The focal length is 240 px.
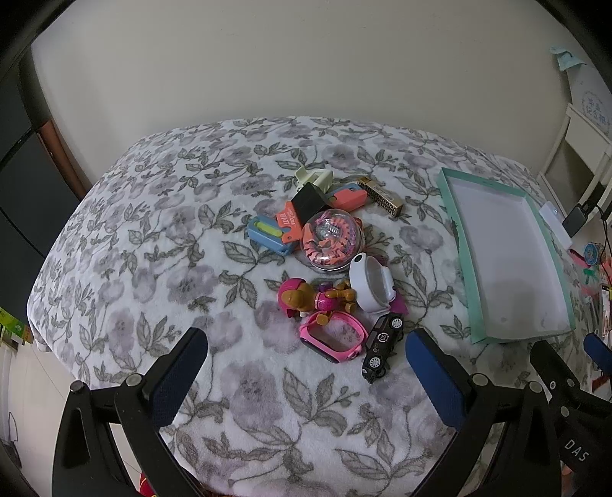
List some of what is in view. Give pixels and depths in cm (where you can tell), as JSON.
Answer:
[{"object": "pink watch", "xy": [333, 340], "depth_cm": 23.1}, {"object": "gold box", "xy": [381, 197], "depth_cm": 31.3}, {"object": "blue case", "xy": [267, 237], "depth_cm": 28.3}, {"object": "white watch", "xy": [373, 287]}, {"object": "black toy car", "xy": [383, 346], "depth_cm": 19.5}]

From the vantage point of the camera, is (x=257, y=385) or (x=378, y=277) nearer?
(x=257, y=385)

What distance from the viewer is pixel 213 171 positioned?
1.321 ft

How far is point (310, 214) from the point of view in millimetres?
280

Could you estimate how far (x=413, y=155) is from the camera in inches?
15.34

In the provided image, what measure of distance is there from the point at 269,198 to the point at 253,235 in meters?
0.085

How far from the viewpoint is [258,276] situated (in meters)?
0.276

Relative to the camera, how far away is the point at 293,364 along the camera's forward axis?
21.9cm

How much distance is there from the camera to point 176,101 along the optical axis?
0.511 metres

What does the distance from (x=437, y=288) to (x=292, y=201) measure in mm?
219

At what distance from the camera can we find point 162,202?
0.371 metres

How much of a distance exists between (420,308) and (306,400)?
6.19 inches

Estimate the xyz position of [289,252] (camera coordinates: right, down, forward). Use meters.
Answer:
(-0.019, -0.012, 0.282)

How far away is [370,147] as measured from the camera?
39.6 cm

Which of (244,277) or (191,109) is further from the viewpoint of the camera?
(191,109)

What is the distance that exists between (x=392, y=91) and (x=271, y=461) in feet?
2.242

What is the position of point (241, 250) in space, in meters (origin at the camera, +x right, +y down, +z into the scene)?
(-0.083, -0.016, 0.298)

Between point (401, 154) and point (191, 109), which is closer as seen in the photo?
point (401, 154)
